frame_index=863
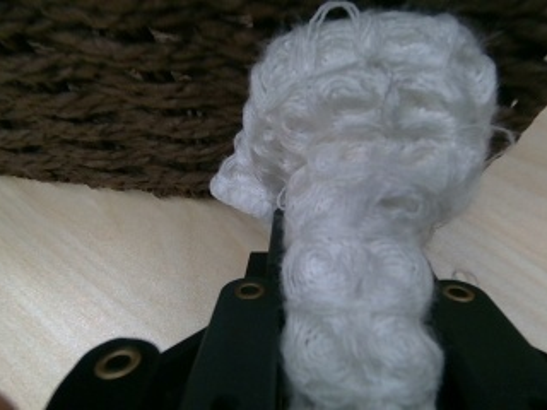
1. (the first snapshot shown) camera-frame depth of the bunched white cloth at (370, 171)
~0.064 m.
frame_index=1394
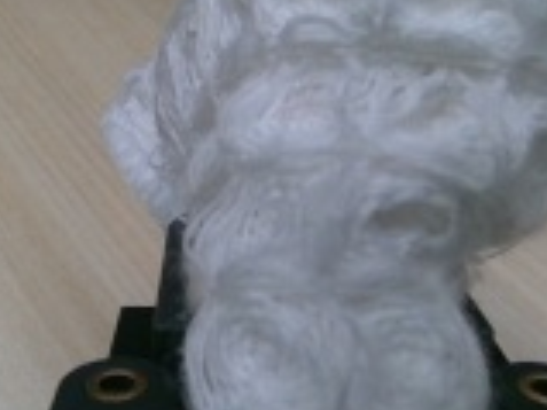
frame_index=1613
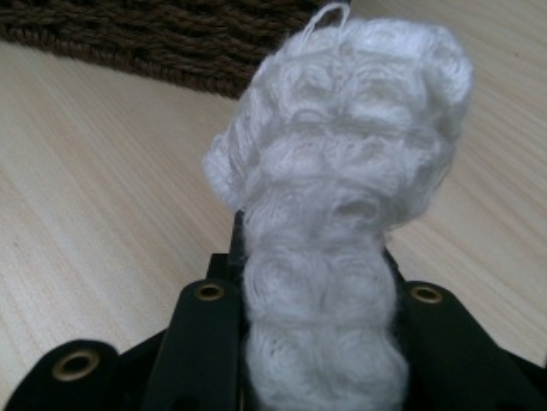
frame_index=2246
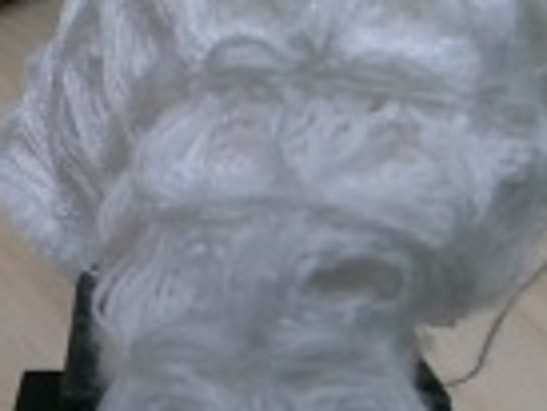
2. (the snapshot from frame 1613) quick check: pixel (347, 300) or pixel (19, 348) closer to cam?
Pixel (347, 300).
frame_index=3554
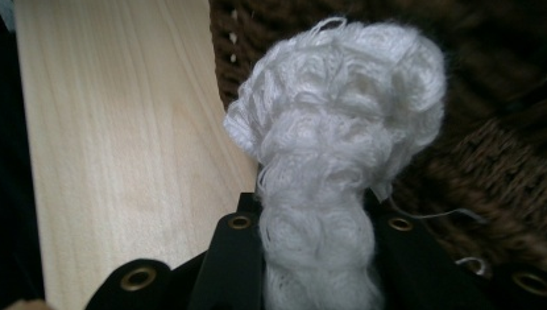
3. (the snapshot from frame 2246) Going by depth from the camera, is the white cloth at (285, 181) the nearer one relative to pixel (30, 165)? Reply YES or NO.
YES.
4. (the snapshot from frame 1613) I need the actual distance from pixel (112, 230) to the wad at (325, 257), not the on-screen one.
~0.102 m.
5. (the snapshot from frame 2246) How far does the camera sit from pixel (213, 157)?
~0.076 m.
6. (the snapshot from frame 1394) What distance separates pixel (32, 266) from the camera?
~0.148 m.
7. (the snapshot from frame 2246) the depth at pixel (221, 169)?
~0.076 m.
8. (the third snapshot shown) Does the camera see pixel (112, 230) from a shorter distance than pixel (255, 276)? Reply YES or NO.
NO.
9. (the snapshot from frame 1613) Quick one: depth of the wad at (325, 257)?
~0.067 m.
